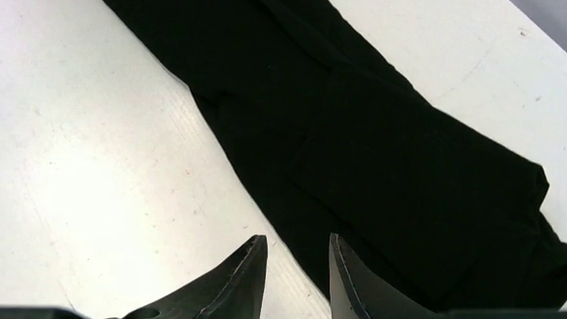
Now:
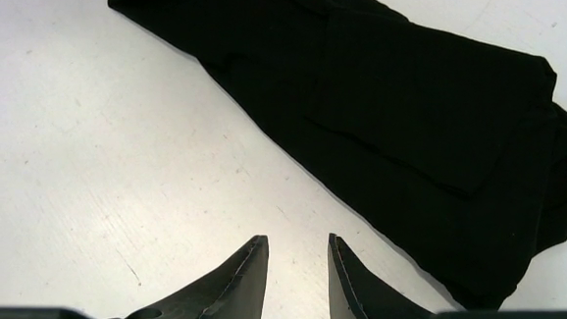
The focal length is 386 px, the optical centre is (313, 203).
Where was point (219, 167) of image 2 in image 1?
[177, 205]
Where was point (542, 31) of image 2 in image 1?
[526, 104]
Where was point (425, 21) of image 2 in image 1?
[411, 74]
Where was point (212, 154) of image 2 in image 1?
[171, 190]
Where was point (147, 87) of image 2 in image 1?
[113, 105]
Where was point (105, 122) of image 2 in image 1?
[63, 137]
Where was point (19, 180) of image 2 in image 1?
out of view
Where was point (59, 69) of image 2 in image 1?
[21, 69]
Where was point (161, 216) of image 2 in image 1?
[109, 250]
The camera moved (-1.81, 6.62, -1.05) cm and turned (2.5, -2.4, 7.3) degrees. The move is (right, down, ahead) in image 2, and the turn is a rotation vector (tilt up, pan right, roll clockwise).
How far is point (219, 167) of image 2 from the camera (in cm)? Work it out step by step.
Match in image 1: (177, 205)
Lens distortion: small
Corrected for the turn = (177, 205) rotated by (-2.5, 2.4, -7.3) degrees = (197, 238)
Parallax in y = 238 - 167 = 71 px
Pixels from centre = 238 - 203 = 35 px
Depth = (focal length * move down - pixels from centre * move ahead) / parallax = (386 * 6.62 - 35 * (-1.05)) / 71 = (2555.32 - (-36.75)) / 71 = 2592.07 / 71 = 36.5 cm
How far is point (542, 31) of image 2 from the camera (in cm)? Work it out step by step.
Match in image 1: (526, 104)
Lens distortion: small
Corrected for the turn = (526, 104) rotated by (-2.5, 2.4, -7.3) degrees = (531, 92)
Parallax in y = 92 - 31 = 61 px
Pixels from centre = 92 - 203 = -111 px
Depth = (focal length * move down - pixels from centre * move ahead) / parallax = (386 * 6.62 - (-111) * (-1.05)) / 61 = (2555.32 - 116.55) / 61 = 2438.77 / 61 = 40.0 cm
